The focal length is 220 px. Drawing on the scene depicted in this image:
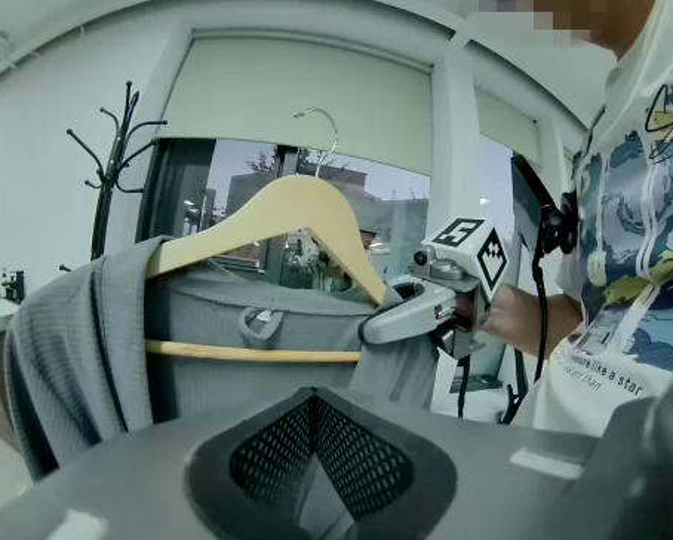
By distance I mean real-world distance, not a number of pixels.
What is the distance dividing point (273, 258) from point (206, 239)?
887mm

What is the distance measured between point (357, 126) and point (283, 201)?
108.2 cm

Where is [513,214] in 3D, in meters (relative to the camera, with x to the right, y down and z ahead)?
(1.225, -0.392, 1.337)

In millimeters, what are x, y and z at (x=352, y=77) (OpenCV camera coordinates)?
(103, -1033, 1008)

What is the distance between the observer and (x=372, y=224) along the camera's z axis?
1.217 metres

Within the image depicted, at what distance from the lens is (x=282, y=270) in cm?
104.4

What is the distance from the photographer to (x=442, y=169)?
102.9cm

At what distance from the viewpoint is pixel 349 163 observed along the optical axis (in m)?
1.139

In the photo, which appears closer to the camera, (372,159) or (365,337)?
(365,337)

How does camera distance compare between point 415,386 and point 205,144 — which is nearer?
point 415,386

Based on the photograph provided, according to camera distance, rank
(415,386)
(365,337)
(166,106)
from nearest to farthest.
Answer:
(365,337), (415,386), (166,106)

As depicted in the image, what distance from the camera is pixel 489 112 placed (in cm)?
113.0

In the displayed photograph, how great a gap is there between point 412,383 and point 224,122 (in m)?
1.257

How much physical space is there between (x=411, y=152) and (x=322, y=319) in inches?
45.53

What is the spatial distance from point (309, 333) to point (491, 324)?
0.809 feet

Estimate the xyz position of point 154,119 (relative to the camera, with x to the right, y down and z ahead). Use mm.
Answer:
(-914, -803, 825)

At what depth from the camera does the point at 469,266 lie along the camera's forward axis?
0.220 m

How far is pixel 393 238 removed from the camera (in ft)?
4.055

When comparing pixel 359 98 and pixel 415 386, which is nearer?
pixel 415 386

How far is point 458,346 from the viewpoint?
25.3 centimetres

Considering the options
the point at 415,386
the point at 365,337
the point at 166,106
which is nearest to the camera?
the point at 365,337

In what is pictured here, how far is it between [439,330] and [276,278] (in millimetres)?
874

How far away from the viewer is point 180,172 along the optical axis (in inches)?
40.42
